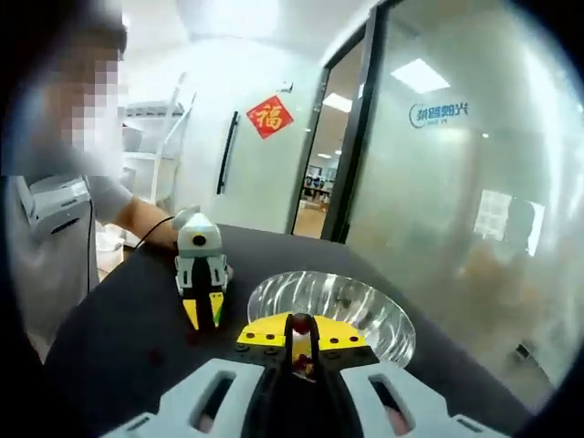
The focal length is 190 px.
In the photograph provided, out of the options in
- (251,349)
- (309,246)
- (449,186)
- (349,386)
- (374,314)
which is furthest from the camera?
(309,246)

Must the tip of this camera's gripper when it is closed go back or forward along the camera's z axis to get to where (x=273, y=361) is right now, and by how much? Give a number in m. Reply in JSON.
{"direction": "back", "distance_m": 0.069}

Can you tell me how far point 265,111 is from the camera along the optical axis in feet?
5.24

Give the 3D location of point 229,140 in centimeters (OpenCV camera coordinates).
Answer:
(-67.3, -78.5, 159.1)

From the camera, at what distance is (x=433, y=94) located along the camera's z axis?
395 mm

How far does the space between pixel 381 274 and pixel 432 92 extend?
0.63 m

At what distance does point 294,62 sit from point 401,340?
2253 mm

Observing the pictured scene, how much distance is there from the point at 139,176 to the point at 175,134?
0.57 meters

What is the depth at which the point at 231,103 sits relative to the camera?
1544 millimetres

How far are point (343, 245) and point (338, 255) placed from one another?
0.492 feet

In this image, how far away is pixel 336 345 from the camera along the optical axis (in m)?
0.07

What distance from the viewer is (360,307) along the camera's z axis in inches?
9.76

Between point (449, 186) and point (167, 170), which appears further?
point (167, 170)

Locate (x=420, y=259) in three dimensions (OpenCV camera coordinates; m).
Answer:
(0.329, 0.098, 0.458)

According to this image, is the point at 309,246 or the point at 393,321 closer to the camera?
the point at 393,321

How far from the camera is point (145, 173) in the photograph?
52.65 inches

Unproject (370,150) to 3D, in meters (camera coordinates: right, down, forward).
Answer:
(0.295, -0.316, 0.743)

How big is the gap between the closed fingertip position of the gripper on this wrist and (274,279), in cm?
13.5

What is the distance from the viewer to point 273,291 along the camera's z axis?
24.0 centimetres

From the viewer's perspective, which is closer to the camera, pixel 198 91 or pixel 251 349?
pixel 251 349

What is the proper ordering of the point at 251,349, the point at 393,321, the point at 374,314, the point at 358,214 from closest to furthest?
the point at 251,349 → the point at 393,321 → the point at 374,314 → the point at 358,214

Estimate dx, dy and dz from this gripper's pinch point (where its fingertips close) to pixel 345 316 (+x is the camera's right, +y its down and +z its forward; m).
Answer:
(0.050, 0.074, 0.118)

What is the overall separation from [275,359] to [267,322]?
0.101 feet

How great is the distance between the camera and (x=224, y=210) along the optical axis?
1784 mm

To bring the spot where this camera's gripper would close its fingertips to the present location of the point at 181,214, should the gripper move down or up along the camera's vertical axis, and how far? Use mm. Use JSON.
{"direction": "up", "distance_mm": 71}

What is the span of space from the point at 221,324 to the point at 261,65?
7.171 ft

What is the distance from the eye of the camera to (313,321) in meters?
0.10
